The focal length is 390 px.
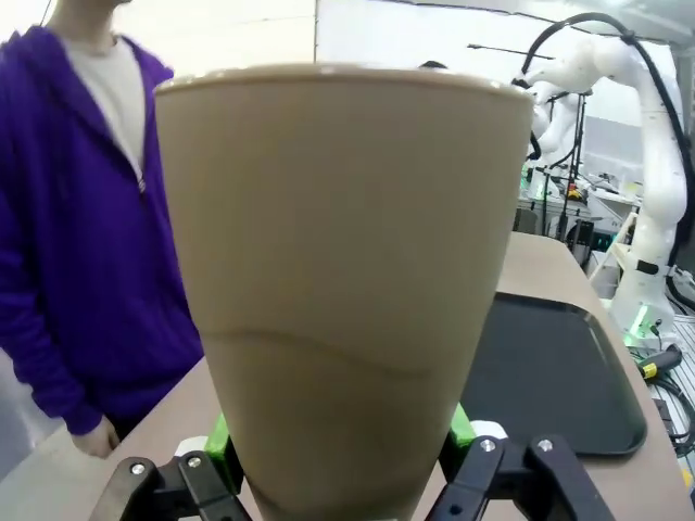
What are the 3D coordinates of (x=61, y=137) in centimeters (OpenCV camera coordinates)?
(-38.1, -17.7, 41.9)

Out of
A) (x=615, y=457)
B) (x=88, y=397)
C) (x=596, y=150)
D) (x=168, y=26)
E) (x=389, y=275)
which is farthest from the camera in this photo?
(x=168, y=26)

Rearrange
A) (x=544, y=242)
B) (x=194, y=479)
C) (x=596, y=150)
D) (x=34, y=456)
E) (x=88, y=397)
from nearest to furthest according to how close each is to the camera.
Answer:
1. (x=194, y=479)
2. (x=88, y=397)
3. (x=544, y=242)
4. (x=34, y=456)
5. (x=596, y=150)

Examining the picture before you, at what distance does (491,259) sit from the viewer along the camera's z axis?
0.234 ft

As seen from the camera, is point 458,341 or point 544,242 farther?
point 544,242

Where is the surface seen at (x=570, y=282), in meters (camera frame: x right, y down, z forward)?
(0.463, 0.030, 0.705)

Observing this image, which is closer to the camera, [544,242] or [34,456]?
[544,242]

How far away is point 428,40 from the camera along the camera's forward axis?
288.5cm

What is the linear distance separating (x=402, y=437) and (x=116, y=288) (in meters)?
0.568

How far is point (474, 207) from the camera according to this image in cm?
6.3

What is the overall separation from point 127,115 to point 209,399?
1.510ft

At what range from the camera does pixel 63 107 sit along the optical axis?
1.349 ft

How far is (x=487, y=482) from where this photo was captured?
3.17 inches

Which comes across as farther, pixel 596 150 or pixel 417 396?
pixel 596 150

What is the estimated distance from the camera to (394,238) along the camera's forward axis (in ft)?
0.202

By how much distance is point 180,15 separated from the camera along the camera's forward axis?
8.495 ft

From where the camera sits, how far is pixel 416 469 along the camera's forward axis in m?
0.098

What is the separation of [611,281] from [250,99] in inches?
84.54

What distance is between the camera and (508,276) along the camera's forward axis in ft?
2.410

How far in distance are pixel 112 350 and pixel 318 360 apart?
0.591 m

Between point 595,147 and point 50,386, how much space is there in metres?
2.523

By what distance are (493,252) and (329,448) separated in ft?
0.184

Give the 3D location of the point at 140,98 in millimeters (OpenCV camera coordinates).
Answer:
(-340, -287, 565)
